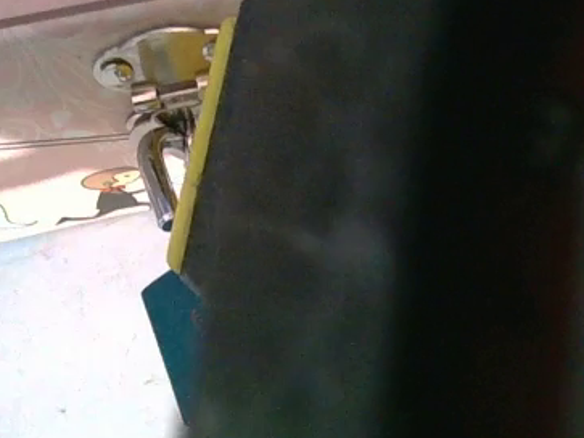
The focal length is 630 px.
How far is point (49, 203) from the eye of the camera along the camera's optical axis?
0.489ft

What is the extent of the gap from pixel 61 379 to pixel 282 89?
0.387 ft

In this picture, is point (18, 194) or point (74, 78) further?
point (18, 194)

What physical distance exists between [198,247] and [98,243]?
10.2cm

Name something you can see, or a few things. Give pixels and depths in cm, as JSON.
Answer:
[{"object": "padlock", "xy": [166, 177], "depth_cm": 11.0}]

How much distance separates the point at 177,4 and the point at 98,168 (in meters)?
0.052

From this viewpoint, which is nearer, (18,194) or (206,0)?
(206,0)

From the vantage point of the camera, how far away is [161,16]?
0.097 meters

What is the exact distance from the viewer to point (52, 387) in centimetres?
15.6

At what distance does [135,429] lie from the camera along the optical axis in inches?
6.03

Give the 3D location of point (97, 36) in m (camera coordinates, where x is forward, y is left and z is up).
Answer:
(0.097, 0.030, 0.028)

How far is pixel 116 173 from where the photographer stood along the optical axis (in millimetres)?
138

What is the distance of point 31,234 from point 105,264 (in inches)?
0.81

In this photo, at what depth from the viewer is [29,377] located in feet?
0.514

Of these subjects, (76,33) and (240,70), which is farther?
(76,33)

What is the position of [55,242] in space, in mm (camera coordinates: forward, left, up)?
(167, 62, -6)

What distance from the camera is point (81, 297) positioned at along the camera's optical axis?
0.163m

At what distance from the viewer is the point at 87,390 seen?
6.13 inches
